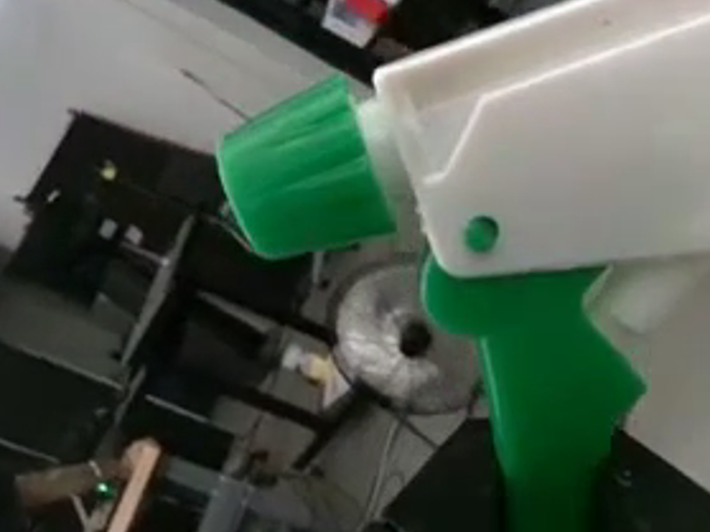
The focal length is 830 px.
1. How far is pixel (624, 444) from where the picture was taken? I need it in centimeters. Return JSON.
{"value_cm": 9.2}
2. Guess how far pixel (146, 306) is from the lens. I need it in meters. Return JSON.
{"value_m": 3.255}
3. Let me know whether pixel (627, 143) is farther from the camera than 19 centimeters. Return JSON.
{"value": false}
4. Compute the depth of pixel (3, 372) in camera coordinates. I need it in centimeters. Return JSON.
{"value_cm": 347.5}
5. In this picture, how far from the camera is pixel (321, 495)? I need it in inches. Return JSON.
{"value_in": 126.7}
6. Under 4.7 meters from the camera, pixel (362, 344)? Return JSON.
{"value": true}
